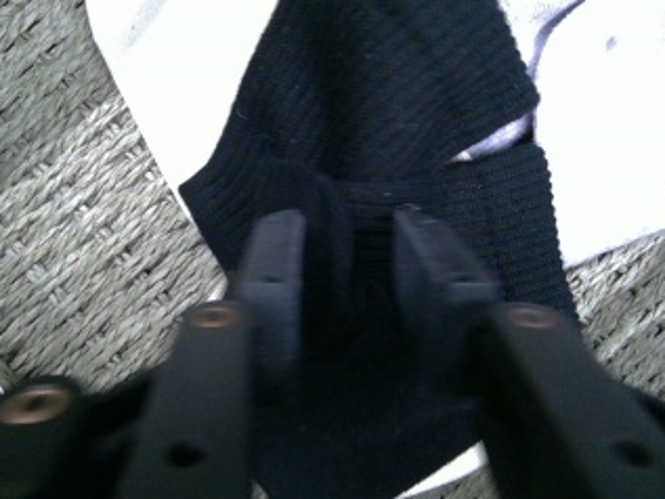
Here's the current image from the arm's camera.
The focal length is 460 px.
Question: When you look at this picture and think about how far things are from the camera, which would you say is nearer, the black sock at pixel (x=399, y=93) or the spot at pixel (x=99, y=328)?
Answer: The black sock at pixel (x=399, y=93) is in front.

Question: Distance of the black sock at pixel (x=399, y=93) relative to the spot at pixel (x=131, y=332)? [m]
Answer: It's about 0.114 m.

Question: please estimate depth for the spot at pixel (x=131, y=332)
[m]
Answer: The camera is 0.151 m from the spot at pixel (x=131, y=332).

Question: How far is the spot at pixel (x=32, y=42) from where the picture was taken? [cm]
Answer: 14.2 cm from the camera.

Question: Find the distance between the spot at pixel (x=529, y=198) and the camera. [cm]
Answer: 11.7 cm, roughly.

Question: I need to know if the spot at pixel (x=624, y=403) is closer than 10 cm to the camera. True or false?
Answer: true

